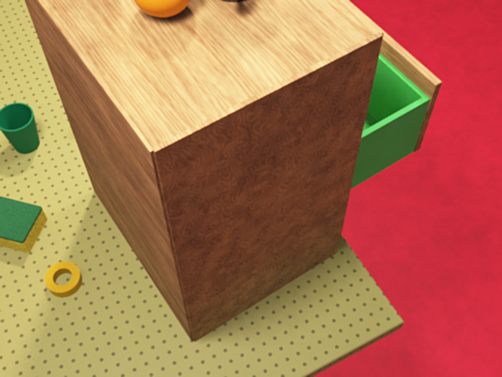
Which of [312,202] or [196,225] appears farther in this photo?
[312,202]

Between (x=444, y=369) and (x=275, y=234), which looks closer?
(x=275, y=234)

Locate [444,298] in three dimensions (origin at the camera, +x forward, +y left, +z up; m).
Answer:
(1.889, -0.557, -0.315)

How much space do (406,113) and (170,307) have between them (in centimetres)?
48.3

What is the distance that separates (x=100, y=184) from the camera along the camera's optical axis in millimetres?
1084

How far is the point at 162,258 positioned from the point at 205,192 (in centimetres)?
18.9

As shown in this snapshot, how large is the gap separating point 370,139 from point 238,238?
23.3 cm

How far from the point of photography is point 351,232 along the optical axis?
6.610 feet

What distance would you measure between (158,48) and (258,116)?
135 mm

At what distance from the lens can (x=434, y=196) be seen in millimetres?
2086

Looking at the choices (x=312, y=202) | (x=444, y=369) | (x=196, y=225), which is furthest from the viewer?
(x=444, y=369)

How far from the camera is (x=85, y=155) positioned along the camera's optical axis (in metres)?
1.078

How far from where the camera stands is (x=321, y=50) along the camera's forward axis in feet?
2.339

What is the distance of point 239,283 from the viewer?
3.231 ft

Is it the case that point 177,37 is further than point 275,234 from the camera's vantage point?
No

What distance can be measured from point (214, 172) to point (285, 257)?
0.328m

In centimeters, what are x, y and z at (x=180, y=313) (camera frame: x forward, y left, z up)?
(100.1, 10.7, -19.1)

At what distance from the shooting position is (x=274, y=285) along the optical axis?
1.072m

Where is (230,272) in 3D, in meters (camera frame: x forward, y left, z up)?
(0.935, 0.030, -0.119)

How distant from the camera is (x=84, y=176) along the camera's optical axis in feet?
4.039

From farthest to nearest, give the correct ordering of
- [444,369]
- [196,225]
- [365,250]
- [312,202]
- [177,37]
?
[365,250]
[444,369]
[312,202]
[196,225]
[177,37]

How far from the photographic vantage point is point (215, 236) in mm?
833

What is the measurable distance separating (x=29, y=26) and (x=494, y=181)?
4.843ft
